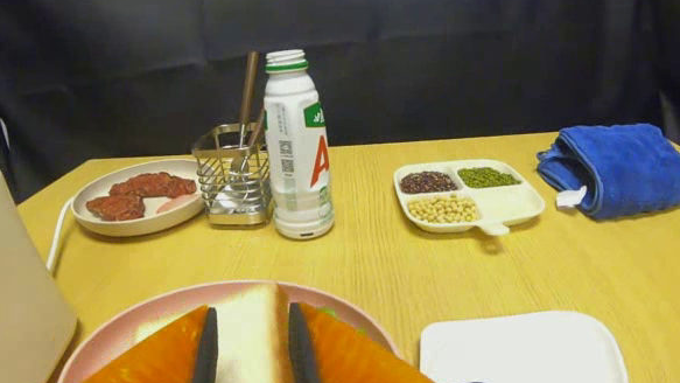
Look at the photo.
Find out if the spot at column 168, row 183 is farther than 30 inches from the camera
no
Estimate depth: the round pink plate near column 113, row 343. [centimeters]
I'd say 21.4 centimeters.
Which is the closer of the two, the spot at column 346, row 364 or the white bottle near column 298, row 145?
Looks like the spot at column 346, row 364.
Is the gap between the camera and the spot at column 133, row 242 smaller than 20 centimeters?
no
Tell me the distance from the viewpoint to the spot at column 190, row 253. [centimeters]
Roughly 38.6 centimeters from the viewpoint.
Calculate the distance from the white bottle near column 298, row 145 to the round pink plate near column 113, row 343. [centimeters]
My estimate is 25.5 centimeters.
